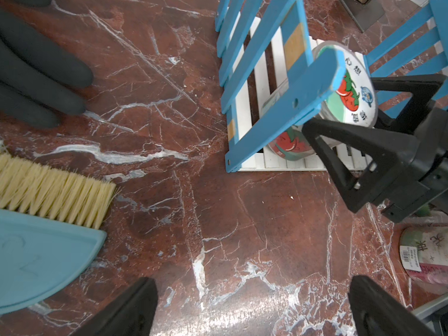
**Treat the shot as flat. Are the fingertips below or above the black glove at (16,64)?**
below

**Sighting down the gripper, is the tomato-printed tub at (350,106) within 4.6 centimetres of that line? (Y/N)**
N

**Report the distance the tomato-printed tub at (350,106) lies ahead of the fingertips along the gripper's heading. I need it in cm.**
11.5 centimetres

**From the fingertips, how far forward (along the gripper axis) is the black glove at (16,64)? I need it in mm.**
120 millimetres

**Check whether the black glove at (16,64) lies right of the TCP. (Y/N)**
N

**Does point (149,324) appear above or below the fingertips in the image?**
below

